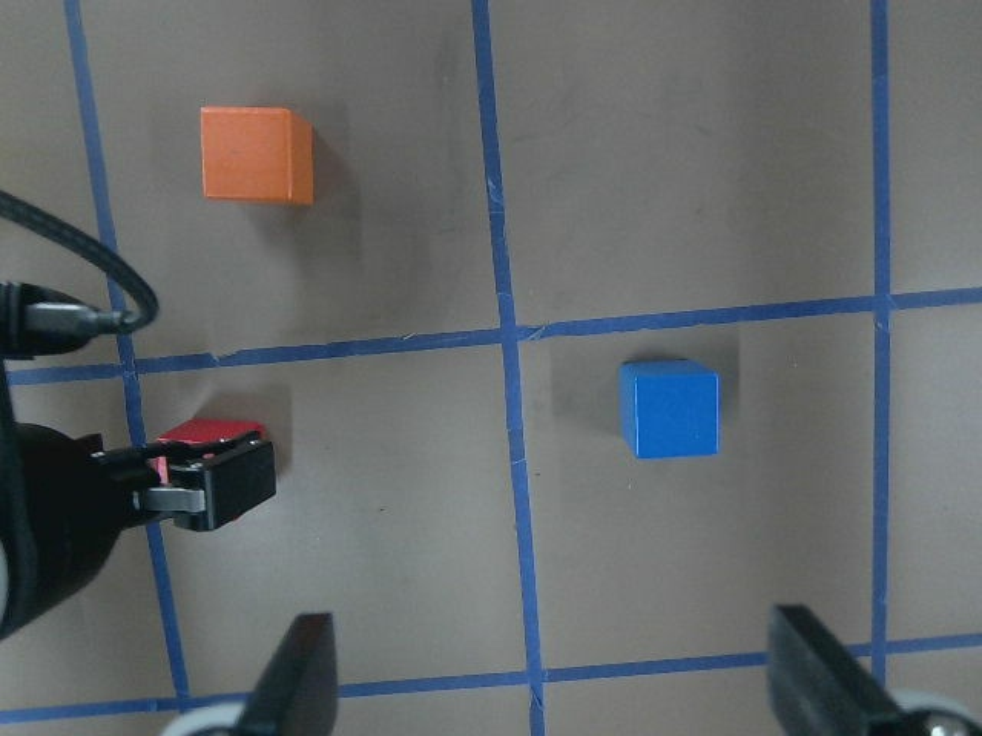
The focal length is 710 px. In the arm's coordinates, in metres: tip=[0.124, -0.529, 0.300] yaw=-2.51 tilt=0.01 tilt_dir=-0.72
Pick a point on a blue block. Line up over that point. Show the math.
Blue block: at (669, 397)
Where the gripper would land: (515, 411)
Gap right in the picture ≈ 0.087 m
Gap up in the picture ≈ 0.014 m
Picture right, in the arm's axes = (cos(yaw), sin(yaw)) = (cos(-2.51), sin(-2.51)) = (-0.807, -0.590)
Picture up, in the arm's axes = (-sin(yaw), cos(yaw)) = (0.590, -0.807)
Move = gap right * picture right + gap up * picture up = 0.087 * (-0.807, -0.590) + 0.014 * (0.590, -0.807) = (-0.062, -0.063) m
Target = tip + move = (0.124, -0.529) + (-0.062, -0.063) = (0.062, -0.592) m
Distance to move = sqrt((-0.062)^2 + (-0.063)^2) = 0.088 m
Lined up already (within 0.02 m)? 0.088 >= 0.02, so no
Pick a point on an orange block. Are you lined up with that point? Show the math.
Orange block: at (257, 149)
Where the gripper would land: (515, 411)
Gap right in the picture ≈ -0.140 m
Gap up in the picture ≈ 0.157 m
Picture right, in the arm's axes = (cos(yaw), sin(yaw)) = (cos(-2.51), sin(-2.51)) = (-0.807, -0.590)
Picture up, in the arm's axes = (-sin(yaw), cos(yaw)) = (0.590, -0.807)
Move = gap right * picture right + gap up * picture up = -0.140 * (-0.807, -0.590) + 0.157 * (0.590, -0.807) = (0.206, -0.044) m
Target = tip + move = (0.124, -0.529) + (0.206, -0.044) = (0.330, -0.573) m
Distance to move = sqrt(0.206^2 + (-0.044)^2) = 0.211 m
Lined up (within 0.02 m)? 0.211 >= 0.02, so no
